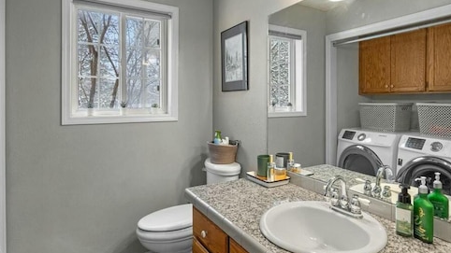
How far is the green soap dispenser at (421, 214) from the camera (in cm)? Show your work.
Endpoints: (423, 178), (423, 241)
Physical span: about 21.1 cm
Span in pixels = 241 - 178 = 63 px
Focal length: about 280 px
Distance from the camera = focal length * physical span / span in pixels = 280 * 21.1 / 63 = 93.8 cm
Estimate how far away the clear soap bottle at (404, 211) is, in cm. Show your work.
Endpoints: (404, 186), (404, 236)
Physical span: about 17.5 cm
Span in pixels = 236 - 186 = 50 px
Distance from the camera = focal length * physical span / span in pixels = 280 * 17.5 / 50 = 98.0 cm
